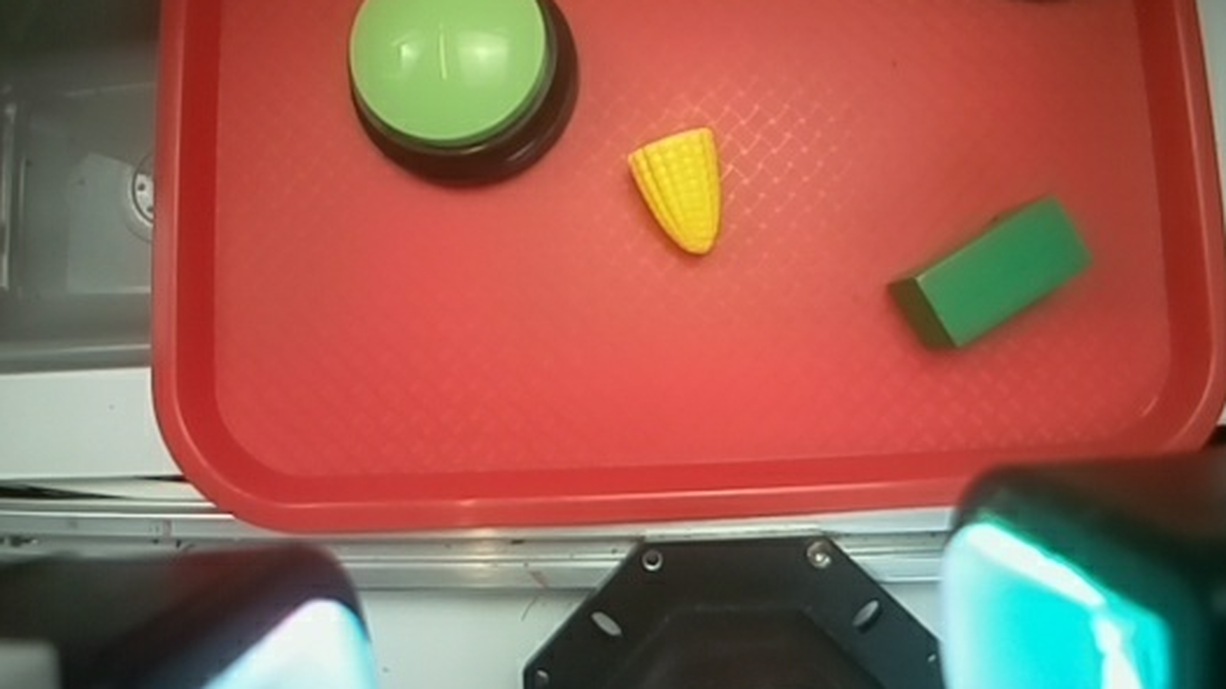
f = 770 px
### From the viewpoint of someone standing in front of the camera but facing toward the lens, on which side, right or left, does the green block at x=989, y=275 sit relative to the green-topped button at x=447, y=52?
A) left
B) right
A) left

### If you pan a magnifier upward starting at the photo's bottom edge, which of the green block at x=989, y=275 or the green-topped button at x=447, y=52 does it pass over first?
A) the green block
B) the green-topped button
A) the green block

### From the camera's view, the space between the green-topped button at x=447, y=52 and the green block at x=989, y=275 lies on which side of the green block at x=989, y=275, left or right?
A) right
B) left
B) left

